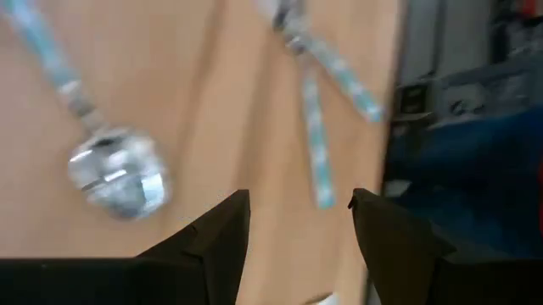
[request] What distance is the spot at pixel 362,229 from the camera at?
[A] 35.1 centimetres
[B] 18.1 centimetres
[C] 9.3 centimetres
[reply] C
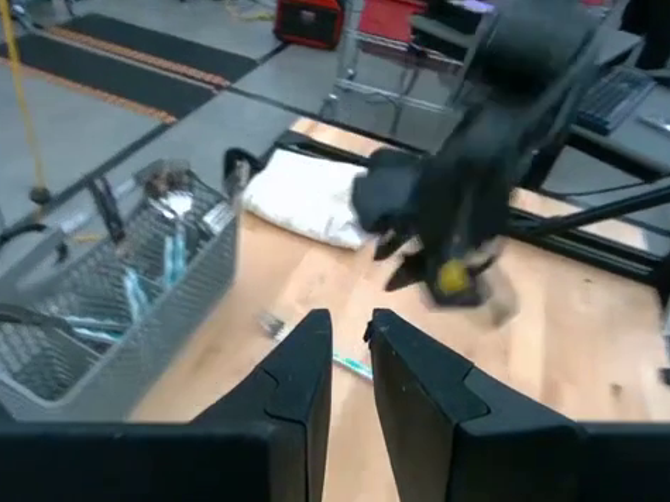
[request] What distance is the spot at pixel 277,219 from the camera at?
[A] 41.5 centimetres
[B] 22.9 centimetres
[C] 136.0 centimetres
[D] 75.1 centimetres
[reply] D
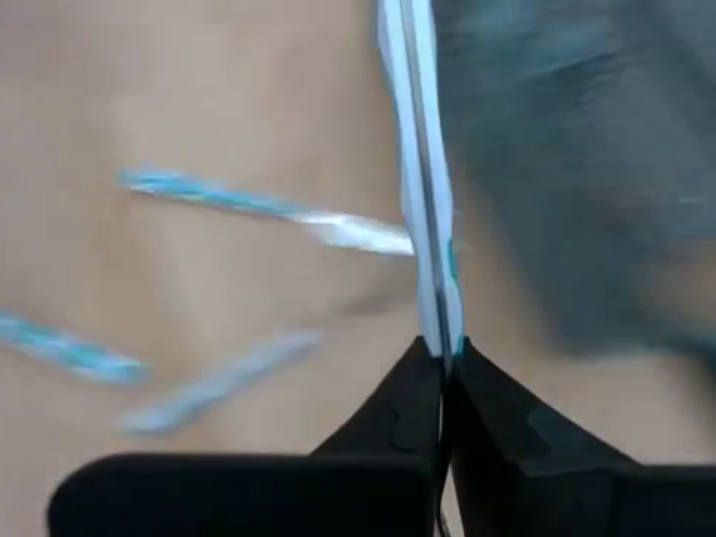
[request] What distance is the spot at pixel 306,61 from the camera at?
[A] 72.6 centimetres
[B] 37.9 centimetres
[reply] B
